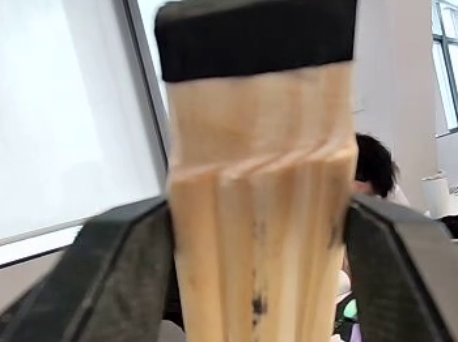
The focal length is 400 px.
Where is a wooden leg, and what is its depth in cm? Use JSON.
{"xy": [262, 290], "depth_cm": 9.8}
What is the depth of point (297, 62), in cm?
8.2
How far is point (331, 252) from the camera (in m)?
0.097
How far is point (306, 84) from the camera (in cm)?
8.3
